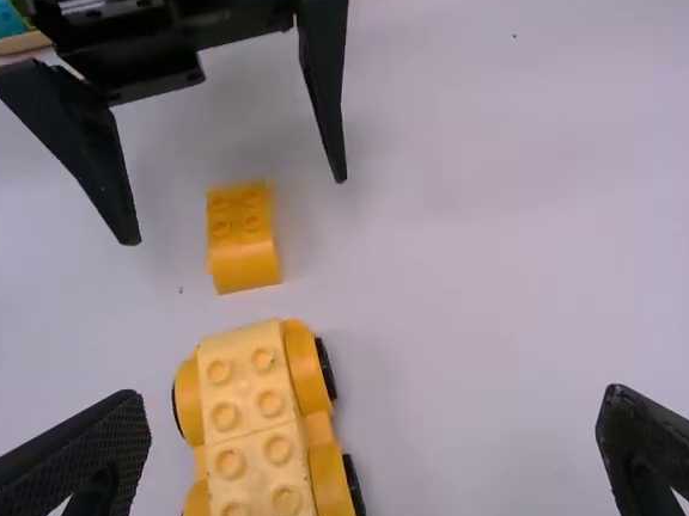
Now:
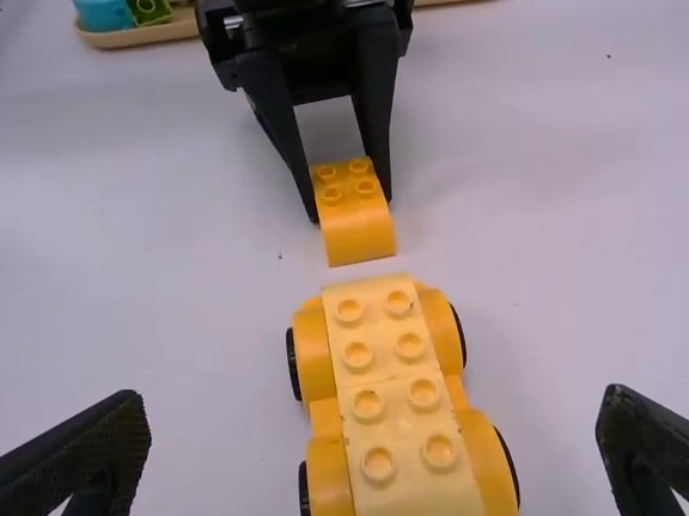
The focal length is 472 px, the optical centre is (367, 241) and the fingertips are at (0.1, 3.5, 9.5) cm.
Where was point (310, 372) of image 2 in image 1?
[189, 423]
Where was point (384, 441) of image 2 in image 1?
[240, 495]
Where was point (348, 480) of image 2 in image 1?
out of view
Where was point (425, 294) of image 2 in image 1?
[293, 337]
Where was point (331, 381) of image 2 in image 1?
[203, 437]
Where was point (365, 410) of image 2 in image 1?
[225, 468]
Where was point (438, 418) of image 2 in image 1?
[287, 469]
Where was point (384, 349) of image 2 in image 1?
[247, 406]
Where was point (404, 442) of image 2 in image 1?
[256, 495]
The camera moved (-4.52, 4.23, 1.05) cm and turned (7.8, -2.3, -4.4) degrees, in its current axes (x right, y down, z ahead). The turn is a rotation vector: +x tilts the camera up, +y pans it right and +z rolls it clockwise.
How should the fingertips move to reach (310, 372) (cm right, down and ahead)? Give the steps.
In image 1: (189, 423)
Lens distortion: small
Without the rotation = (189, 423) rotated by (-7.8, 2.3, 4.4) degrees = (183, 483)
Shift in x = 183 - 310 = -127 px
Pixels from centre = 183 - 367 = -184 px
Depth = (focal length · move right - pixels from centre · move ahead) / shift = (472 · (-4.52) - (-184) · 1.05) / (-127) = (-2133.44 - (-193.2)) / (-127) = -1940.24 / (-127) = 15.3 cm
Right of the camera = (x - centre x) · depth / focal length = (310 - 367) · 15.3 / 472 = -1.8 cm
Down from the camera = (y - centre y) · depth / focal length = (372 - 241) · 15.3 / 472 = 4.2 cm
From the fingertips = (right, down, depth) - fingertips = (-1.8, 4.2, 15.3) - (0.1, 3.5, 9.5) = (-1.9, 0.7, 5.8) cm
If I closed now, would that point be between the fingertips? no
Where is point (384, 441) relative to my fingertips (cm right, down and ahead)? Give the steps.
In image 1: (240, 495)
Lens distortion: small
Without the rotation = (240, 495) rotated by (-7.8, 2.3, 4.4) degrees = (227, 570)
Shift in x = 227 - 384 = -157 px
Pixels from centre = 227 - 367 = -140 px
Depth = (focal length · move right - pixels from centre · move ahead) / shift = (472 · (-4.52) - (-140) · 1.05) / (-157) = (-2133.44 - (-147)) / (-157) = -1986.44 / (-157) = 12.7 cm
Right of the camera = (x - centre x) · depth / focal length = (384 - 367) · 12.7 / 472 = 0.5 cm
Down from the camera = (y - centre y) · depth / focal length = (441 - 241) · 12.7 / 472 = 5.4 cm
From the fingertips = (right, down, depth) - fingertips = (0.5, 5.4, 12.7) - (0.1, 3.5, 9.5) = (0.4, 1.9, 3.2) cm
If I closed now, would that point be between the fingertips? no
